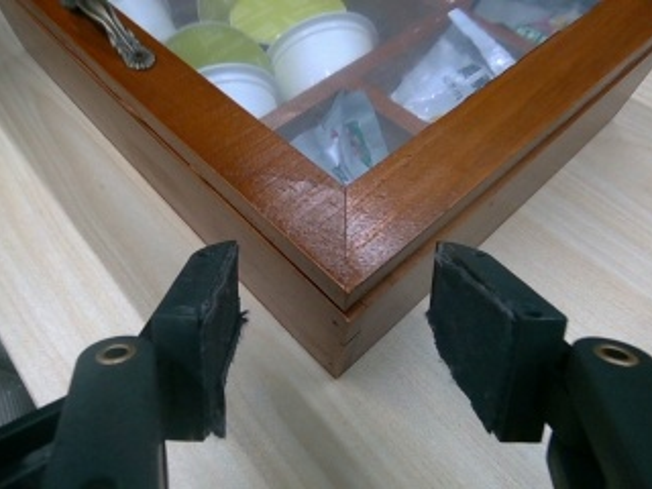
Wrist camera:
Query: need distance the point at 557,131 to the point at 212,292
(Unit: metres) Use a full sentence.
Result: The actual distance between the point at 557,131 and the point at 212,292 is close to 0.126 meters.
Query: Quick one: depth of the point at 212,292 in metres? Use a full sentence.
Result: The camera is separated from the point at 212,292 by 0.076 meters.
Query: Between the point at 522,369 and the point at 278,80, how much farther out is the latter in metres? Use a full sentence.
Result: Relative to the point at 522,369, the point at 278,80 is further back by 0.084 meters.
Query: Which is closer: the point at 557,131, the point at 598,341? Use a full sentence.
Result: Of the point at 557,131 and the point at 598,341, the lower depth value goes to the point at 598,341.
Query: between the point at 524,21 and the point at 494,312 which is further from camera
Use a full sentence.
Result: Given the point at 524,21 and the point at 494,312, the farther one from the lens is the point at 524,21.
